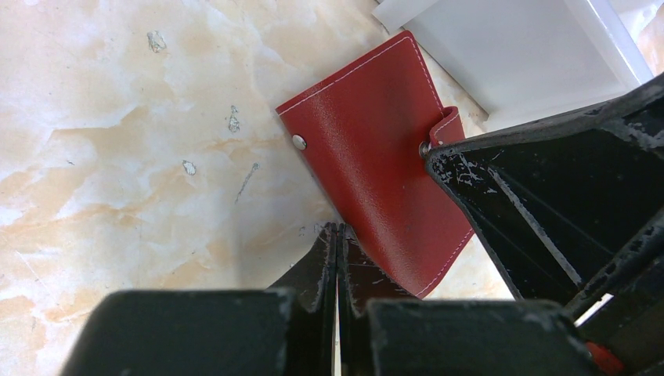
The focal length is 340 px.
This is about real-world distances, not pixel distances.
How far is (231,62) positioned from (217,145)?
0.034 m

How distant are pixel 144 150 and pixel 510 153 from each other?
125mm

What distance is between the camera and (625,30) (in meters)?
0.122

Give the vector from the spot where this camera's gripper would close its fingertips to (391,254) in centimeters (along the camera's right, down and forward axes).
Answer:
(2.4, 1.1, 0.3)

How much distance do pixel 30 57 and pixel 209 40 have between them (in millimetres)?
56

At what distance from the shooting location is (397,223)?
154mm

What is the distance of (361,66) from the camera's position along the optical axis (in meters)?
0.144

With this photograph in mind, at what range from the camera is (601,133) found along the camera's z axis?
0.257 ft

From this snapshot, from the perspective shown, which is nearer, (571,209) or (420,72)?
(571,209)

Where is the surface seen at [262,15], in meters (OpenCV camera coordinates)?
(-0.032, -0.073, 0.142)

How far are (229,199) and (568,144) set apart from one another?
0.376ft

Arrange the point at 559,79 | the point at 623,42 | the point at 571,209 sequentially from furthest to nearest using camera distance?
the point at 559,79
the point at 623,42
the point at 571,209

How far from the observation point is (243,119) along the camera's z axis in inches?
5.41

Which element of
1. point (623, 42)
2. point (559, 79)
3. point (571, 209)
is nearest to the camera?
point (571, 209)

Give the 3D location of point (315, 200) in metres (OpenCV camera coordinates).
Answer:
(-0.010, 0.006, 0.152)

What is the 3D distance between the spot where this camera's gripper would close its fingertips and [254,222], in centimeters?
3.6

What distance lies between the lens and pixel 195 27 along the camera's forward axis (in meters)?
0.129

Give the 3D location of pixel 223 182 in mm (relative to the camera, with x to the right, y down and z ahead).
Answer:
(-45, -2, 134)

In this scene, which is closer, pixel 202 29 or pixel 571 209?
pixel 571 209

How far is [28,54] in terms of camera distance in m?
0.107

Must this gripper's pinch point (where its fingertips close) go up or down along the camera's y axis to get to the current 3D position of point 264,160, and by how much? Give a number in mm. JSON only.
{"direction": "up", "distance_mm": 31}

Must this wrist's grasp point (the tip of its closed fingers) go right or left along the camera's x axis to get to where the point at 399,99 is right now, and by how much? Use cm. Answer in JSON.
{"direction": "right", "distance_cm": 2.8}

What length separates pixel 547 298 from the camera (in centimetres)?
10.2

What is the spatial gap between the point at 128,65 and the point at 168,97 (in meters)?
0.016

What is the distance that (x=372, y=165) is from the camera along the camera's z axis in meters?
0.148

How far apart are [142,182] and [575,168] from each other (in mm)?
137

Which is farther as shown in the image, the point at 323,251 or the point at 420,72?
the point at 420,72
